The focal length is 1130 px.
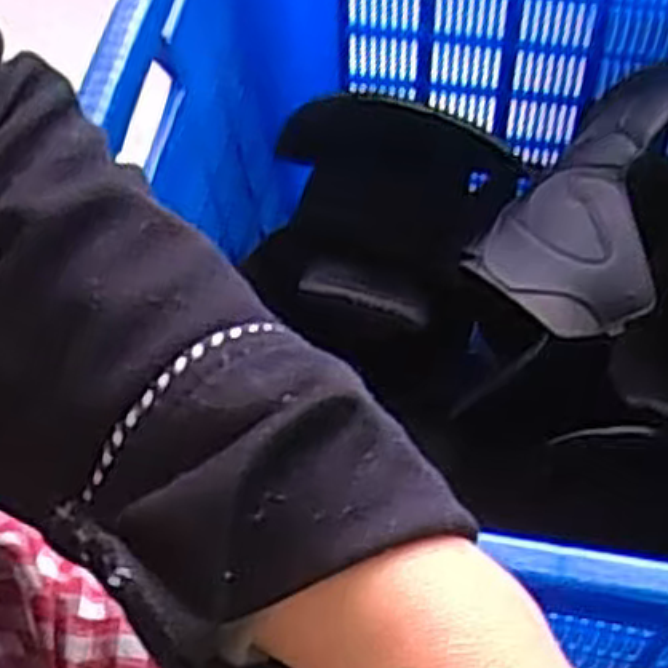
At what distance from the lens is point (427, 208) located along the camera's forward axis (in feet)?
2.876

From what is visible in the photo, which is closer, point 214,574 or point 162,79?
point 214,574

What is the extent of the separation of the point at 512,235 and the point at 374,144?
0.151 m

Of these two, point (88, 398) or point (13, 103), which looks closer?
point (88, 398)

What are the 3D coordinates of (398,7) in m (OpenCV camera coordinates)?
(0.048, -0.240, 0.863)

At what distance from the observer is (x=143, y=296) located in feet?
0.930

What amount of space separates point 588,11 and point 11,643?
2.159 feet

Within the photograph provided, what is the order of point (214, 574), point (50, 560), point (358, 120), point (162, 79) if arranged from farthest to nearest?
point (358, 120) → point (162, 79) → point (50, 560) → point (214, 574)

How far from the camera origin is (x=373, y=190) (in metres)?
0.875

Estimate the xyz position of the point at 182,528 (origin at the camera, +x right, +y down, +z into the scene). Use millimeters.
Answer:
(-34, 44, 256)

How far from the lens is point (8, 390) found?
27.9 cm

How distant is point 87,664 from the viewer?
356 mm

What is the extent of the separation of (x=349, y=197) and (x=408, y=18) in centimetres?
13.8

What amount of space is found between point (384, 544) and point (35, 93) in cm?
15.6

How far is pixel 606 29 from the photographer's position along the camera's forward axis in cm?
84.0

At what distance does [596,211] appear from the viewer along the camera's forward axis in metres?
0.725

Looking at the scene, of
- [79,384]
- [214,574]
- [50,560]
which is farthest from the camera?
[50,560]

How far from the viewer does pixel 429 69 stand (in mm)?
894

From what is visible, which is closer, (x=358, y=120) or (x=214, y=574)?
(x=214, y=574)

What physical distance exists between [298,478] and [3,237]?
9.2 cm

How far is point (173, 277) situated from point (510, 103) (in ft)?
2.174

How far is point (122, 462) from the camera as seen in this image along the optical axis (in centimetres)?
27.4

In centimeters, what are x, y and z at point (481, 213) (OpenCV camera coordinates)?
(11.4, -9.2, 87.8)
